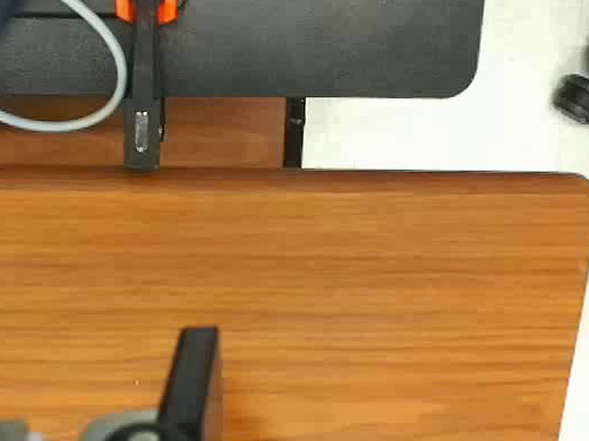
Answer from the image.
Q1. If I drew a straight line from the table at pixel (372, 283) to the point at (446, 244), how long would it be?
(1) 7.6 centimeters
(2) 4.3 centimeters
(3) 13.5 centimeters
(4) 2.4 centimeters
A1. 2

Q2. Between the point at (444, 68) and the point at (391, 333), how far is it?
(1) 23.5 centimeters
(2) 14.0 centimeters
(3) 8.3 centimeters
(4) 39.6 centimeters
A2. 2

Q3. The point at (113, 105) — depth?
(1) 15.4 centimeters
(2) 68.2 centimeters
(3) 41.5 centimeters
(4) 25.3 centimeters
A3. 3

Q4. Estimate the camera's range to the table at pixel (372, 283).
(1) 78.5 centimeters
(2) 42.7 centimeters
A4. 2

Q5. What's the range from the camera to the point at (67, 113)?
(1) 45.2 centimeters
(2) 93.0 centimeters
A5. 1

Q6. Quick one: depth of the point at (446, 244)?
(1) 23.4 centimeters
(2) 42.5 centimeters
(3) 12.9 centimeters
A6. 2

